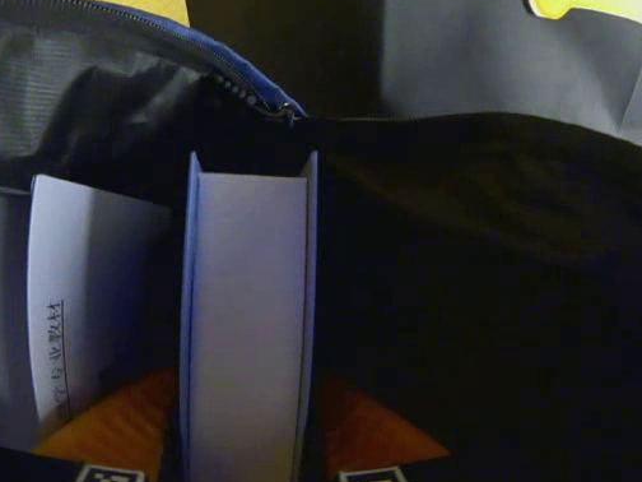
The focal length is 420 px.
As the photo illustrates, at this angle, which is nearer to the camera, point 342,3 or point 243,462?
point 243,462

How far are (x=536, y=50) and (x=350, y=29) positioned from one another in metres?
0.209

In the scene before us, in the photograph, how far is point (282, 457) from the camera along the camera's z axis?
112mm

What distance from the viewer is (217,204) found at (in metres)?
0.118

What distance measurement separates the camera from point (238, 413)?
11.3 cm

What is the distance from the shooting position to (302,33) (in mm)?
328

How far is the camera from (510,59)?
0.351 meters

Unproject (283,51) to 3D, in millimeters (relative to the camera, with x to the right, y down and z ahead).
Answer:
(-30, -204, 343)

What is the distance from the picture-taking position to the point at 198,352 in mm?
114

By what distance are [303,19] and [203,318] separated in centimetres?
32.5

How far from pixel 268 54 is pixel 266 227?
0.303m

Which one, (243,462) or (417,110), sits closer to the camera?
(243,462)

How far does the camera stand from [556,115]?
406 mm

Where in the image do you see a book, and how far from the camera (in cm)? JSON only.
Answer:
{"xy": [249, 310], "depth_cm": 11.6}

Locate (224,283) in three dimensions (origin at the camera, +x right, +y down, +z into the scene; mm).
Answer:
(-28, 15, 116)

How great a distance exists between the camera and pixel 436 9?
0.306 m

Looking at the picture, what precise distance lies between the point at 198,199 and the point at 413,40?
0.320m
